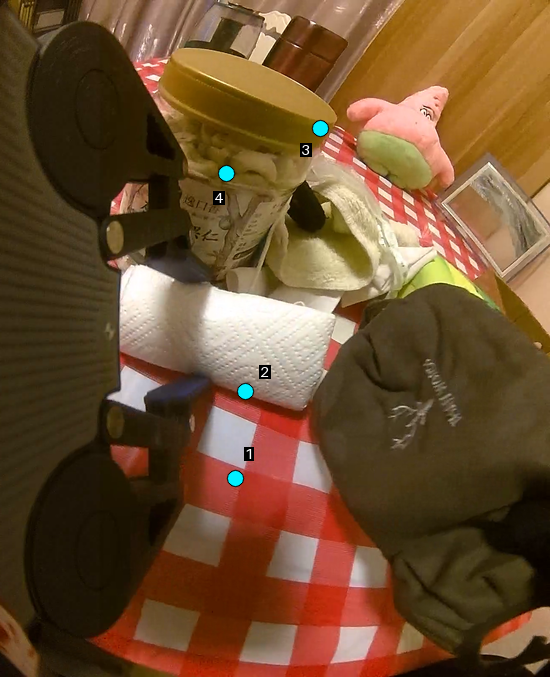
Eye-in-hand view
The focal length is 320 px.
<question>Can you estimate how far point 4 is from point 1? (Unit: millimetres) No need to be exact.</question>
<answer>144</answer>
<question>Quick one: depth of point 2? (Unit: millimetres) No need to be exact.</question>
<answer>147</answer>
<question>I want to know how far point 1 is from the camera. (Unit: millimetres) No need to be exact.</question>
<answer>142</answer>
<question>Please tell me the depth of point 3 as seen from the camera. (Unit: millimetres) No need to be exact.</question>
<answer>127</answer>
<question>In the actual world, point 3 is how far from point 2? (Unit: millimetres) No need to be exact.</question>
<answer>131</answer>
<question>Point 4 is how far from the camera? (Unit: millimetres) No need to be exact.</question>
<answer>129</answer>
